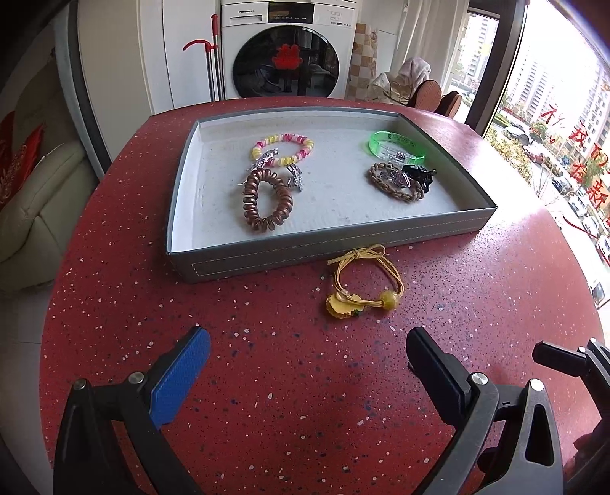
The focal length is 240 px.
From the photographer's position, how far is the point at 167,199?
19.8 cm

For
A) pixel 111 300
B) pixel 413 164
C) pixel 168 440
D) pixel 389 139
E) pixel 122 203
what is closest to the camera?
pixel 168 440

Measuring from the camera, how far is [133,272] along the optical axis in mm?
152

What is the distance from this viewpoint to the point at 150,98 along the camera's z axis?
556 millimetres

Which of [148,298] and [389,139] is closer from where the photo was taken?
[148,298]

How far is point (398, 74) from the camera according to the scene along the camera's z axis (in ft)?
2.36

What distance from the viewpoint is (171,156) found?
9.56 inches

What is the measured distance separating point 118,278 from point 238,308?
0.11m

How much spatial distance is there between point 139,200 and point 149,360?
170mm

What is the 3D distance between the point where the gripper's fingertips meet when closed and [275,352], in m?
0.03

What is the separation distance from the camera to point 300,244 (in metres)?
0.14

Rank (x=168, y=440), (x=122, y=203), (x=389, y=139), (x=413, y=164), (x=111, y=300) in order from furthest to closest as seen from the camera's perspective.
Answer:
(x=389, y=139) > (x=413, y=164) > (x=122, y=203) > (x=111, y=300) > (x=168, y=440)

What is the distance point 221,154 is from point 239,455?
0.28 metres

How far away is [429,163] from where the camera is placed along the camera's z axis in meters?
0.26

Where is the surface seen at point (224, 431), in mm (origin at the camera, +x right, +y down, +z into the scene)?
(-47, 97, 101)

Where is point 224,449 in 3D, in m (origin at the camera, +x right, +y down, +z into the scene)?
(-0.047, 0.107, 0.095)

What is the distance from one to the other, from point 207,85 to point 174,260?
113.2 centimetres

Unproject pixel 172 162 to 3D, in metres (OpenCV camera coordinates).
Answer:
(-0.165, -0.120, 0.235)

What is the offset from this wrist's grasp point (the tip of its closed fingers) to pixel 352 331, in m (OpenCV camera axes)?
(0.029, 0.010, 0.013)

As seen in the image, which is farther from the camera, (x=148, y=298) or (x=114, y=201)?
(x=114, y=201)

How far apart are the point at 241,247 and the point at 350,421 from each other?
120 mm

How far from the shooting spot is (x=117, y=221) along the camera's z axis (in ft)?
0.59

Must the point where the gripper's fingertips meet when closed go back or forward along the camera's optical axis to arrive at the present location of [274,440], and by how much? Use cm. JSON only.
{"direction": "back", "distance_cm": 2.9}

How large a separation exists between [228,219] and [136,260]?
8.8 centimetres

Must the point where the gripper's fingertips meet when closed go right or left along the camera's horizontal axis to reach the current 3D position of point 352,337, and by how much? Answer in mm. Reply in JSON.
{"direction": "right", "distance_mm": 28}

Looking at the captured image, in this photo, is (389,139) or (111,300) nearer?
(111,300)

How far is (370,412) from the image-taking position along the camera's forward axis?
4.49 inches
